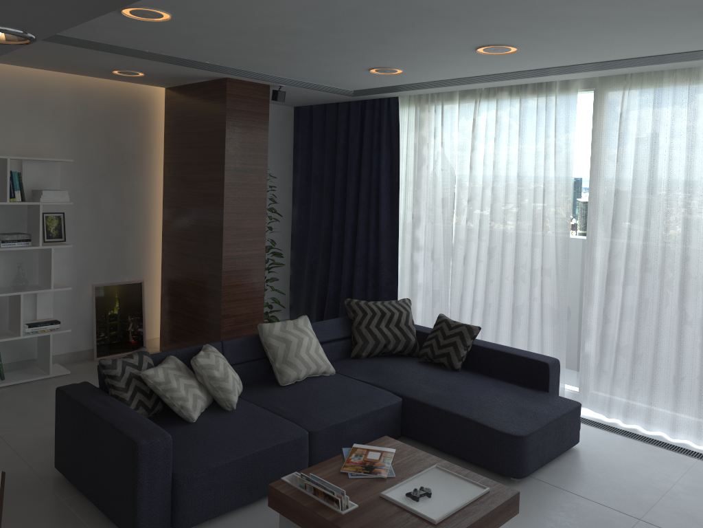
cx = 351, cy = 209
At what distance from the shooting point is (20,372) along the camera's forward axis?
16.6ft

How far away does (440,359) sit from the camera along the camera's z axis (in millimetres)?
4600

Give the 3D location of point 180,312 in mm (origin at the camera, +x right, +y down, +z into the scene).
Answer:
(-1596, 955, 5651)

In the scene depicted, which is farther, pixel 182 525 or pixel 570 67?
pixel 570 67

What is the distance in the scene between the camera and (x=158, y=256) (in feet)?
19.7

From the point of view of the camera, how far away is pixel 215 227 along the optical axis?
5234mm

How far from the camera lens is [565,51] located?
3.74m

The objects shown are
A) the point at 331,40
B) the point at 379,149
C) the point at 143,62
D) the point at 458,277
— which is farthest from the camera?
the point at 379,149

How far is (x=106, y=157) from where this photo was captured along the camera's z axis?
5.57 meters

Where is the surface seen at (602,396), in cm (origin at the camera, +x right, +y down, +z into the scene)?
(189, 140, 456)

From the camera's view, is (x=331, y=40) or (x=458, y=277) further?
(x=458, y=277)

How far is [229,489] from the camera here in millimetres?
3031

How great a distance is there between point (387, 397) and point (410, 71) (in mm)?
2348

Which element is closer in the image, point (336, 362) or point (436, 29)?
point (436, 29)

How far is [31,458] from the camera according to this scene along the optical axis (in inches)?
142

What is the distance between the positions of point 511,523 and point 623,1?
2.58 metres

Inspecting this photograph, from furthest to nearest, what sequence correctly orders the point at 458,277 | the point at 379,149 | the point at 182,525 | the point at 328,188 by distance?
1. the point at 328,188
2. the point at 379,149
3. the point at 458,277
4. the point at 182,525

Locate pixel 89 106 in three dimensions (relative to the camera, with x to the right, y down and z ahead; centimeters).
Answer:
(-235, -92, 544)

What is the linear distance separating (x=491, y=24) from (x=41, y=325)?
13.9 feet

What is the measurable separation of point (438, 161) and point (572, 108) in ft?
4.37

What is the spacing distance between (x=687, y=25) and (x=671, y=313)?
211cm

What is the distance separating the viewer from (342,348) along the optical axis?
15.8ft

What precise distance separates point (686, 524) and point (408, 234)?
11.0ft
